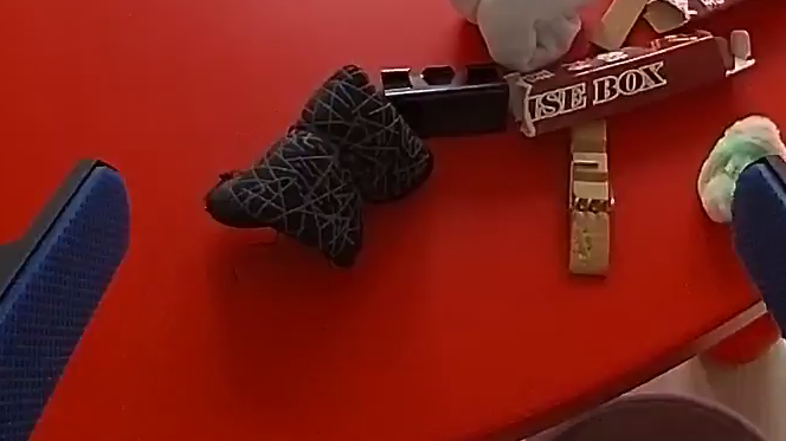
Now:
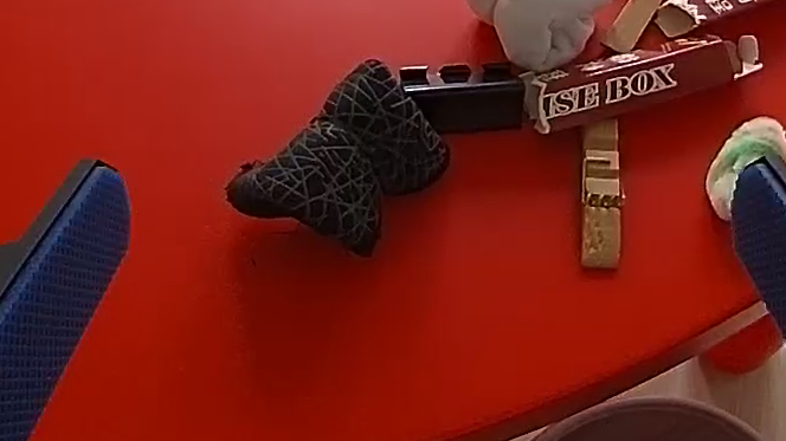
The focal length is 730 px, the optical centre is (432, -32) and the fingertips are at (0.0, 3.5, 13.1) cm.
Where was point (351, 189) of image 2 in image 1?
[330, 200]
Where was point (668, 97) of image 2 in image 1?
[657, 96]
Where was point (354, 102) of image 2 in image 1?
[332, 110]
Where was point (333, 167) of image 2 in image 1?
[310, 177]
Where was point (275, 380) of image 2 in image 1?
[259, 394]
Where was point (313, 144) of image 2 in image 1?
[289, 154]
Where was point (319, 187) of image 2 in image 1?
[296, 198]
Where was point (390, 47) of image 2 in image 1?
[370, 51]
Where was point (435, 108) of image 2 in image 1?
[417, 112]
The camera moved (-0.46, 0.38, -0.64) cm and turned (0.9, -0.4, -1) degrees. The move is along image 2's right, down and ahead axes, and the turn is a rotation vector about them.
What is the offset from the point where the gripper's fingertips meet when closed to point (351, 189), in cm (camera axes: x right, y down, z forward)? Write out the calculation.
Match in image 1: (330, 200)
Lens distortion: small
Without the rotation = (330, 200) rotated by (-0.9, 0.4, 1) degrees = (331, 211)
Disparity in y = 211 − 189 = 22 px
Pixels from centre = 211 − (-32) = 243 px
Depth = (focal length × move down − pixels from centre × move ahead) / disparity = (730 × 0.38 − 243 × (-0.64)) / 22 = (277.4 − (-155.52)) / 22 = 432.92 / 22 = 19.7 cm
Right of the camera ≈ -2.2 cm
Down from the camera ≈ 6.2 cm
From the fingertips = (right, down, depth) − fingertips = (-2.2, 6.2, 19.7) − (0.0, 3.5, 13.1) = (-2.2, 2.7, 6.6) cm
Between the fingers? no
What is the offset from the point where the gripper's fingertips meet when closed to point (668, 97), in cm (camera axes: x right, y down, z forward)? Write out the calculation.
Match in image 1: (657, 96)
Lens distortion: small
Without the rotation = (657, 96) rotated by (-0.9, 0.4, 1) degrees = (661, 112)
Disparity in y = 112 − 97 = 15 px
Pixels from centre = 112 − (-32) = 144 px
Depth = (focal length × move down − pixels from centre × move ahead) / disparity = (730 × 0.38 − 144 × (-0.64)) / 15 = (277.4 − (-92.16)) / 15 = 369.56 / 15 = 24.6 cm
Right of the camera ≈ 8.3 cm
Down from the camera ≈ 4.6 cm
From the fingertips = (right, down, depth) − fingertips = (8.3, 4.6, 24.6) − (0.0, 3.5, 13.1) = (8.3, 1.1, 11.5) cm
Between the fingers? no
